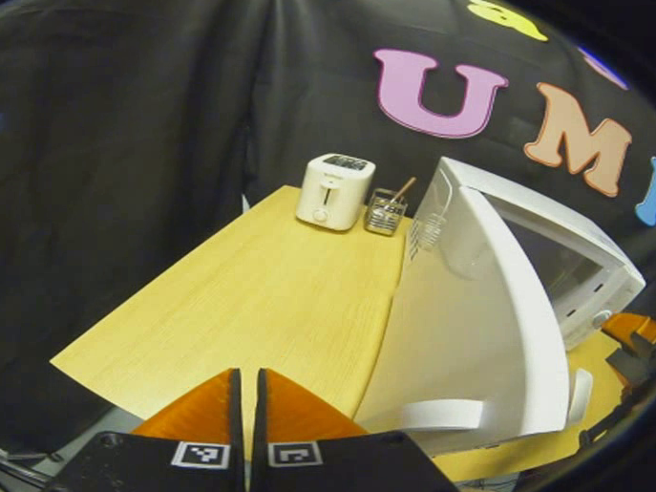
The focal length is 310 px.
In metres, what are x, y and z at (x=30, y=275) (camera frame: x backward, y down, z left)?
(-0.303, 0.047, 0.457)

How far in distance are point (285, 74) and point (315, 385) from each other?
0.792 metres

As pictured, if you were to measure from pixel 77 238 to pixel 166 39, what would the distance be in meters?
0.456

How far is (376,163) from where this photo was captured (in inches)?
30.40

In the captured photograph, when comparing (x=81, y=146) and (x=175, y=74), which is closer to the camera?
(x=81, y=146)

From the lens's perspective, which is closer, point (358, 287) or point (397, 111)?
point (358, 287)

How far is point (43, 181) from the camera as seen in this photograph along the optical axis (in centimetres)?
29.0

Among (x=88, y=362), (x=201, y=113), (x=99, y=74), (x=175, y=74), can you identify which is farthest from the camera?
(x=201, y=113)

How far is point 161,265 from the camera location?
62.4cm

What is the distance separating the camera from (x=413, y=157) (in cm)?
73.8

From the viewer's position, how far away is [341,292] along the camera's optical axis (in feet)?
1.563

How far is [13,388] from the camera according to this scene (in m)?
0.268

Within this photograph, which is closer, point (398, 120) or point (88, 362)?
point (88, 362)

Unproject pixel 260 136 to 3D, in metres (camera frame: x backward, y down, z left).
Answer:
(-0.775, -0.345, 0.171)

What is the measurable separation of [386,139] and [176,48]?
0.542 metres

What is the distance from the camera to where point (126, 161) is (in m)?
0.432

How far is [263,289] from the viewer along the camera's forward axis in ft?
1.431

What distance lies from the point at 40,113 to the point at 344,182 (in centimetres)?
53.9

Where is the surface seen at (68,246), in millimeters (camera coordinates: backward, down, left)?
(-370, -4, 423)

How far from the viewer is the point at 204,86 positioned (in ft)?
1.794

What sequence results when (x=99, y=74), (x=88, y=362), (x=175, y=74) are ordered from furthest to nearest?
1. (x=175, y=74)
2. (x=99, y=74)
3. (x=88, y=362)

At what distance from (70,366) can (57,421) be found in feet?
1.636

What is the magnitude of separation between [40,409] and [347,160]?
0.941m
